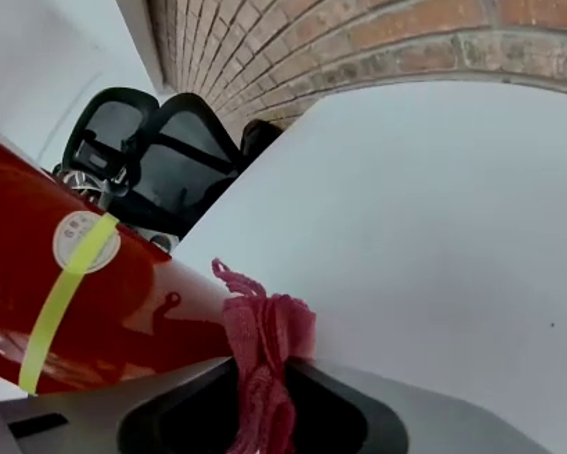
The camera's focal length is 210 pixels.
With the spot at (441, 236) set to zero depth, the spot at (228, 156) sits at 51.4 centimetres.
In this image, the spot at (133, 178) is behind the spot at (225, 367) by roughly 41.0 centimetres.
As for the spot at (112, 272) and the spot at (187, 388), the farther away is the spot at (112, 272).
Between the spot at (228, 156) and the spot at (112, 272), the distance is 61.1 centimetres.
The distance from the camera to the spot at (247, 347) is 8.8 centimetres.
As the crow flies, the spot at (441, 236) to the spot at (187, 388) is 17.7 centimetres.
